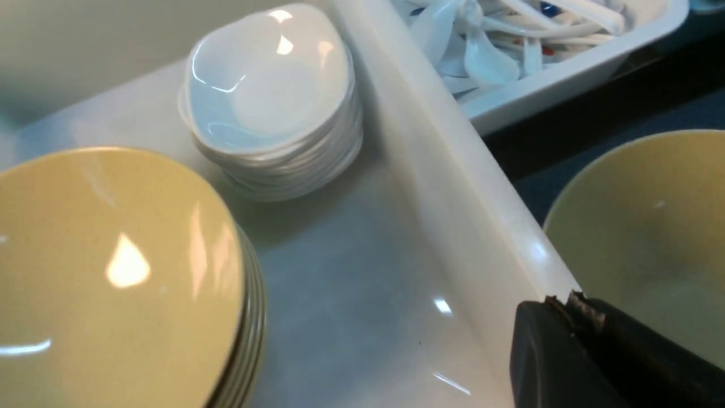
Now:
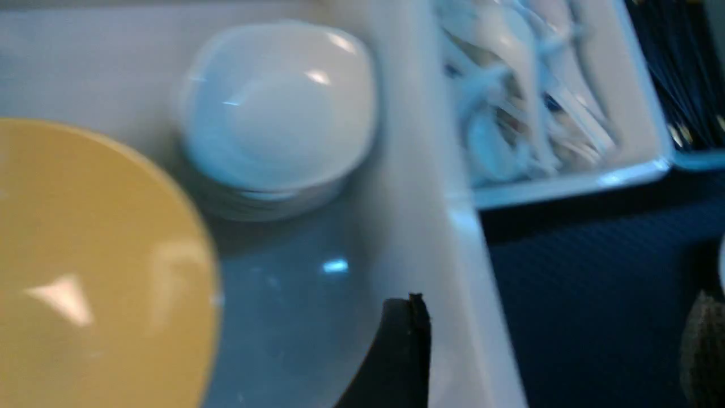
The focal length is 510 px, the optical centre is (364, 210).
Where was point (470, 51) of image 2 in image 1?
out of view
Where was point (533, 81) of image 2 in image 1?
out of view
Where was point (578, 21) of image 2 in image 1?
out of view
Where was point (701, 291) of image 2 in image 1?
out of view
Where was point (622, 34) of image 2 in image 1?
out of view
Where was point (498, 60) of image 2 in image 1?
out of view
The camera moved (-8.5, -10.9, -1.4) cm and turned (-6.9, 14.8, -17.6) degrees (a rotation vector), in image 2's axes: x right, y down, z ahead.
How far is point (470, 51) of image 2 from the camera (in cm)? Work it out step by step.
Same point in image 1: out of view, so can't triangulate
Depth by eye ~ 46.6 cm
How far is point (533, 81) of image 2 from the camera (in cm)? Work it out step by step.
Same point in image 1: out of view, so can't triangulate
Depth by eye ~ 45.1 cm
